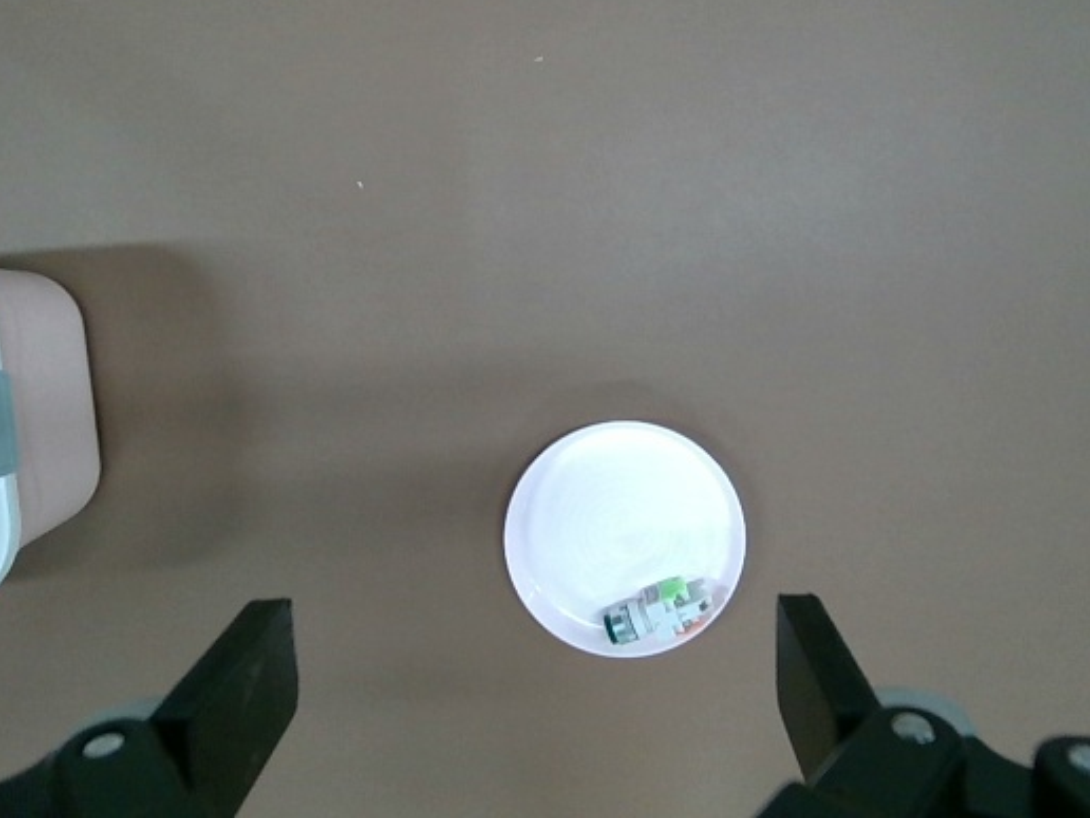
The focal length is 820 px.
| the pink plate_width (cm) | 18.5 |
| the pink plate depth (from camera) (cm) | 63.1 |
